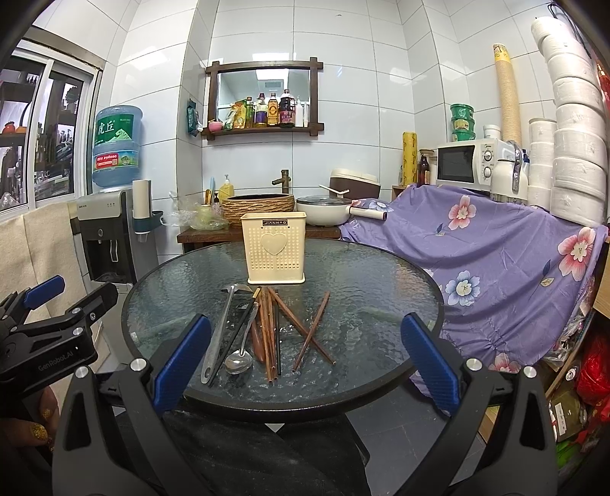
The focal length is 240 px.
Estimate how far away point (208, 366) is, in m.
0.275
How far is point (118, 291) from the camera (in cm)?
83.3
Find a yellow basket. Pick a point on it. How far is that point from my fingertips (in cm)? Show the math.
Where the fingertips would meet: pixel (306, 310), depth: about 12.9 cm
Yellow basket: pixel (274, 238), depth: about 51.2 cm
Forward = object depth - fingertip depth = 51.2 - 12.9 = 38.3 cm
Right of the fingertips: about -6.7 cm
Down from the fingertips: about -5.3 cm
Distance = sqrt(forward^2 + right^2 + down^2) = sqrt(38.3^2 + (-6.7)^2 + (-5.3)^2) = 39.2 cm
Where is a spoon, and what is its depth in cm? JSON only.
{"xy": [240, 360], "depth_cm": 28.1}
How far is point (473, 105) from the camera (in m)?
1.031
